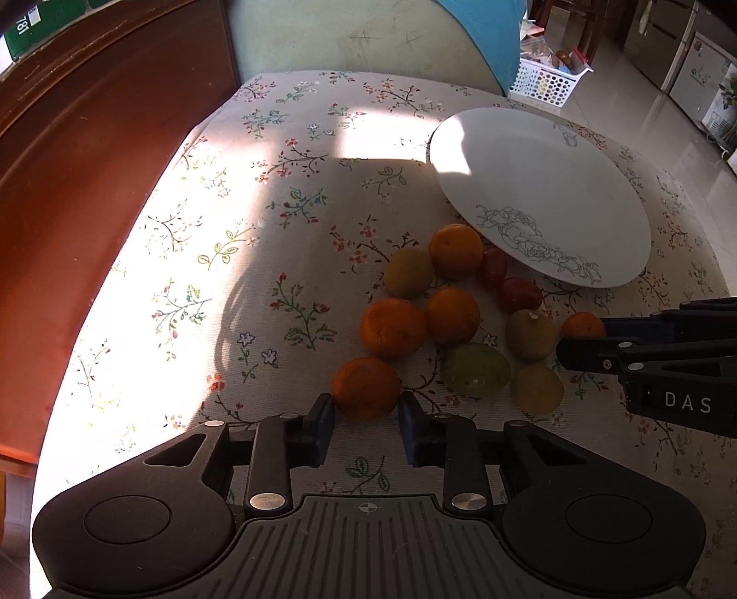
Question: From the viewpoint of this shot, is the counter seen at (277, 277) under 37 centimeters away?
Answer: yes

Question: How far away from the viewer does the green fruit seen at (477, 369) sit?
Answer: Depth: 16.0 centimeters.

Question: Camera-to-orange seen at (366, 388) range?
Answer: Estimated at 15.4 centimeters.

Question: How far from the camera would you say the spot at pixel (635, 284) is?
Answer: It's 21.2 centimeters away.

Question: Compute the norm of the vector from the spot at pixel (90, 262) to the green fruit seen at (477, 369).
Answer: That's roughly 26.9 centimeters.

Question: The spot at pixel (348, 397) and the spot at pixel (537, 243): which one is nearer to the camera?
Answer: the spot at pixel (348, 397)

